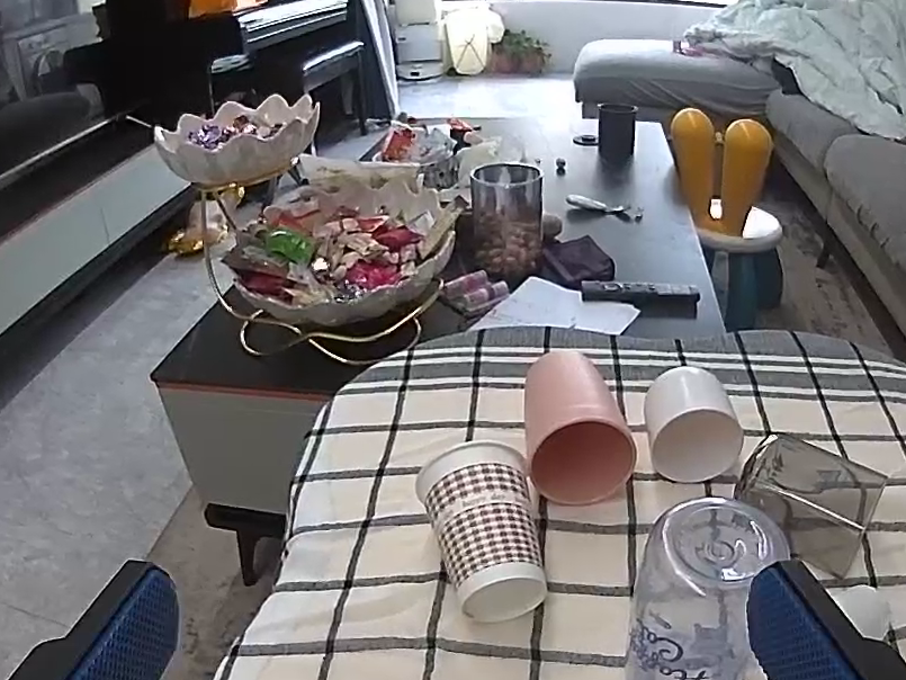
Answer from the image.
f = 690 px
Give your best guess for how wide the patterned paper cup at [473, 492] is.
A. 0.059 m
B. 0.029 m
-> A.
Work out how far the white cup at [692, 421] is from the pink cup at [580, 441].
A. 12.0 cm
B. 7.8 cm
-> B.
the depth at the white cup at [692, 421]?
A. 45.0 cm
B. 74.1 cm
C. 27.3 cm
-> A.
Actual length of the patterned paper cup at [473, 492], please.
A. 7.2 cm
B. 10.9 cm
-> B.
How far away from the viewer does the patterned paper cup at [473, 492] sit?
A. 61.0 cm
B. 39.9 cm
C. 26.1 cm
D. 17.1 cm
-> B.
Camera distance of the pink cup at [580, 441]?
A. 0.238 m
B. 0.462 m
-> B.
